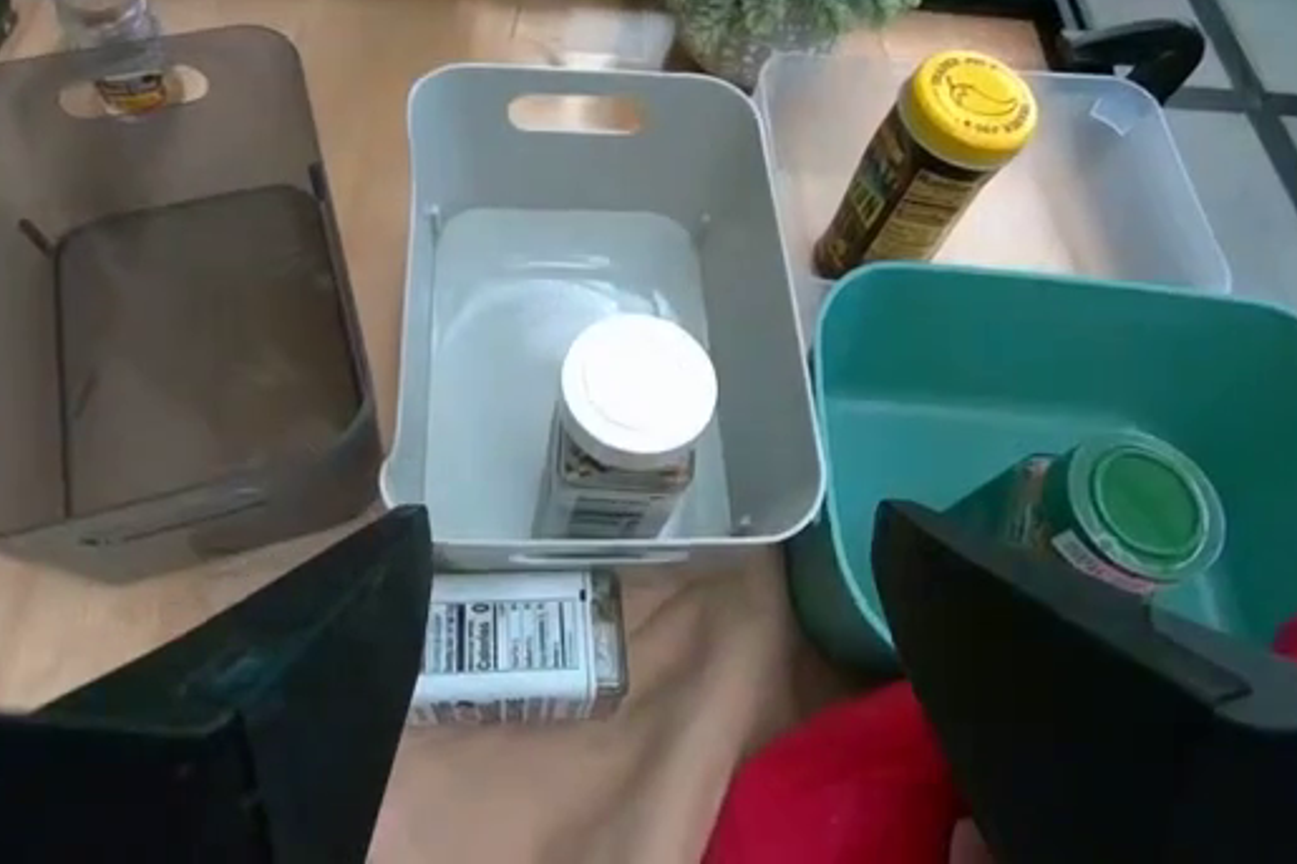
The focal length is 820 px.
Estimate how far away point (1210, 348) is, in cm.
32.5
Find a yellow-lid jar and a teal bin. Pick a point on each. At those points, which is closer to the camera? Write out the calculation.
Yellow-lid jar: pixel (923, 159), depth ≈ 30.8 cm
Teal bin: pixel (897, 374), depth ≈ 35.2 cm
Comparison: 30.8 < 35.2
Closer: yellow-lid jar
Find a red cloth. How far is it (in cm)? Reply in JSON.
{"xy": [847, 802], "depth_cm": 26.0}
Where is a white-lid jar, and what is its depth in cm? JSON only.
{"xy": [638, 429], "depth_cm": 22.8}
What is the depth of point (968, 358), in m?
0.341
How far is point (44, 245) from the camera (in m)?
0.355
